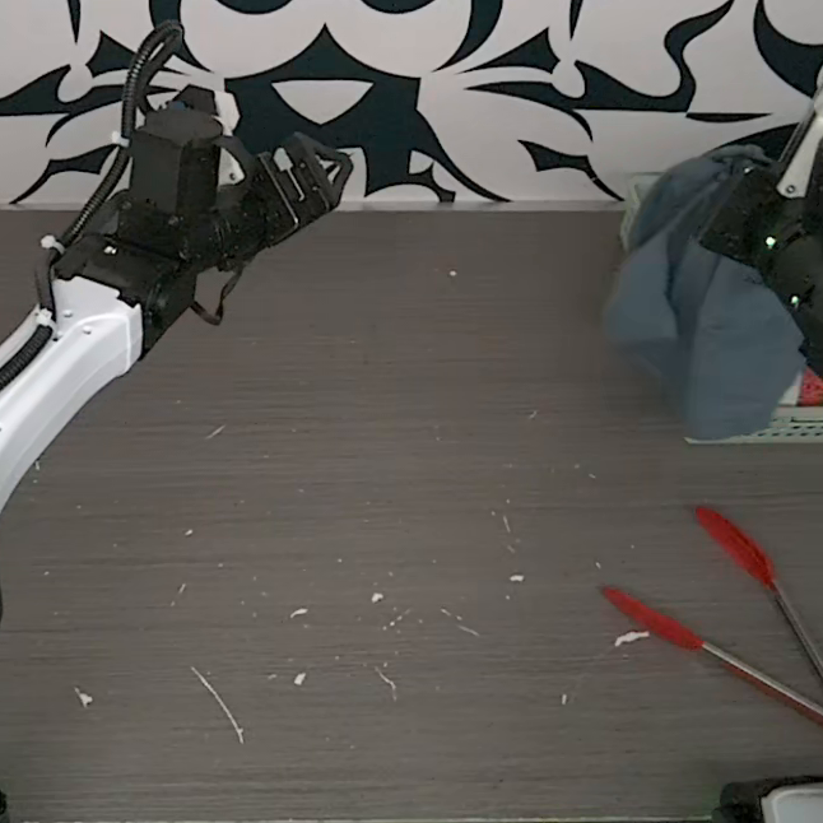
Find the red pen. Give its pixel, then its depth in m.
(743, 549), 0.927 m
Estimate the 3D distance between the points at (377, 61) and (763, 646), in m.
0.725
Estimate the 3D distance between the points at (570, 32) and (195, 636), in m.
0.770
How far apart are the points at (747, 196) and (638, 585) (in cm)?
43.0
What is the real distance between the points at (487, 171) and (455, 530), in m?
0.508
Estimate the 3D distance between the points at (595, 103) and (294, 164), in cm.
57.6
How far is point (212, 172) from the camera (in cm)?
68.5
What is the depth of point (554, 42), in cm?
110.9
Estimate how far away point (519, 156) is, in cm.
122.8
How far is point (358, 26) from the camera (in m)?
1.090
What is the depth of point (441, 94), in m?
1.160
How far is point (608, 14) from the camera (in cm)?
107.5
